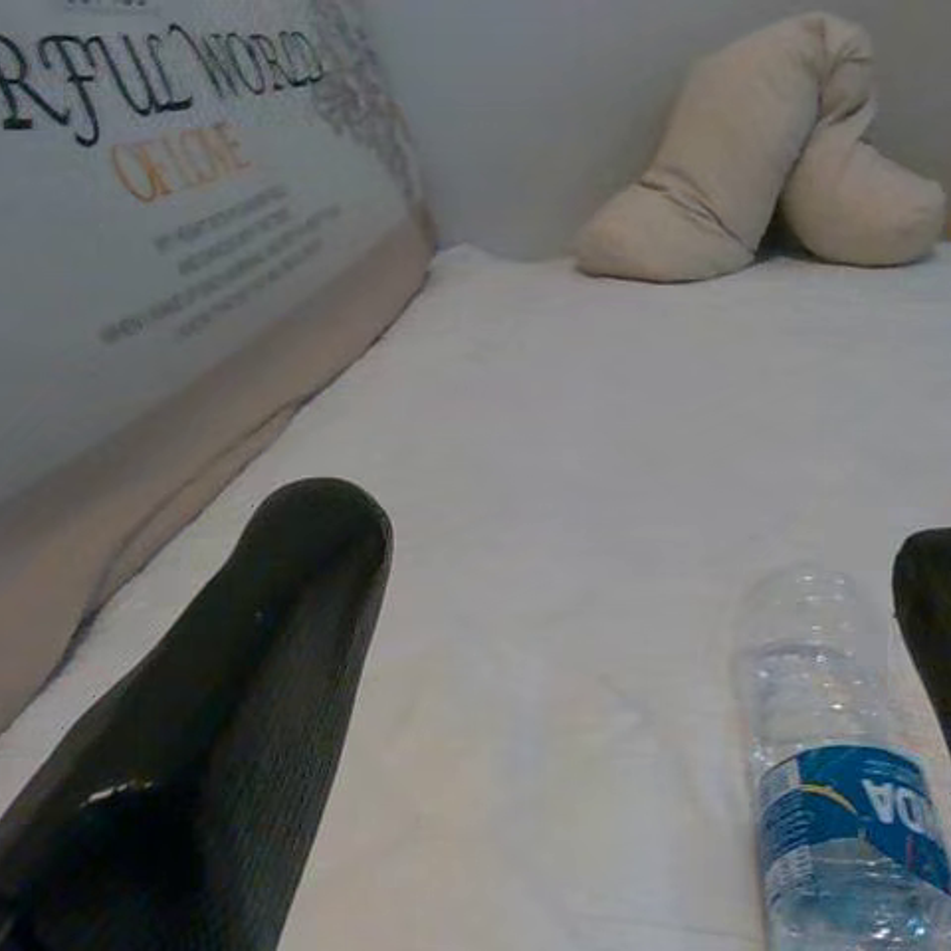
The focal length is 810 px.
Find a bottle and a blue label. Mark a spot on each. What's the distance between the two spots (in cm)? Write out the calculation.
Bottle: at (854, 862), depth ≈ 25.8 cm
Blue label: at (862, 793), depth ≈ 27.1 cm
Offset across the image ≈ 1.8 cm
Depth offset = 27.1 − 25.8 = 1.3 cm
Total distance = √(offset across the image² + depth offset²) = √(1.8² + 1.3²) = 2.2 cm
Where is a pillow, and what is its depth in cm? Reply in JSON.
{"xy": [195, 232], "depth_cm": 62.4}
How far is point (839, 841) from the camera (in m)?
0.264
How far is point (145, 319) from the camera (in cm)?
55.9
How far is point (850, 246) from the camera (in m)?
1.032
